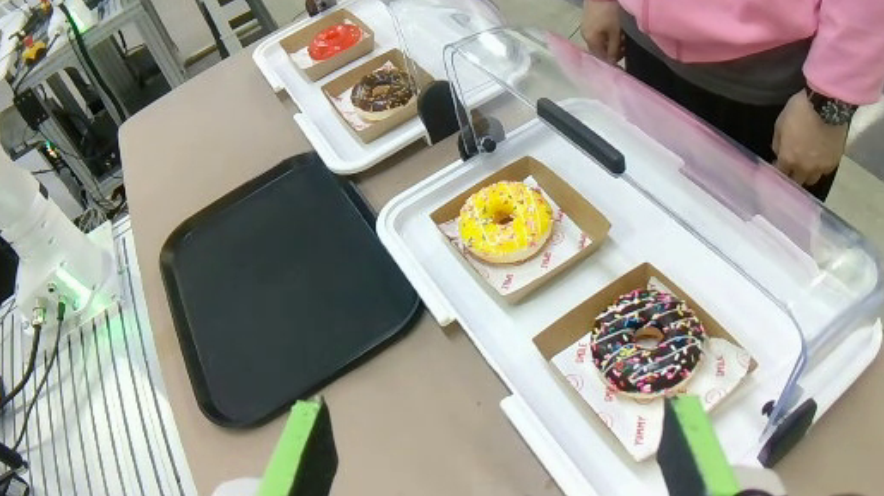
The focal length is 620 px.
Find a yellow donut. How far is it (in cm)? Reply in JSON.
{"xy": [503, 223], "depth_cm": 61.6}
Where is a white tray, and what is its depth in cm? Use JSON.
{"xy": [618, 491], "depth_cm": 43.2}
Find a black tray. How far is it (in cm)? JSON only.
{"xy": [287, 289], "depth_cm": 66.2}
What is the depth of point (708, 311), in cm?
51.5
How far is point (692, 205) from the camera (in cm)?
43.9
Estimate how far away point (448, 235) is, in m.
0.635
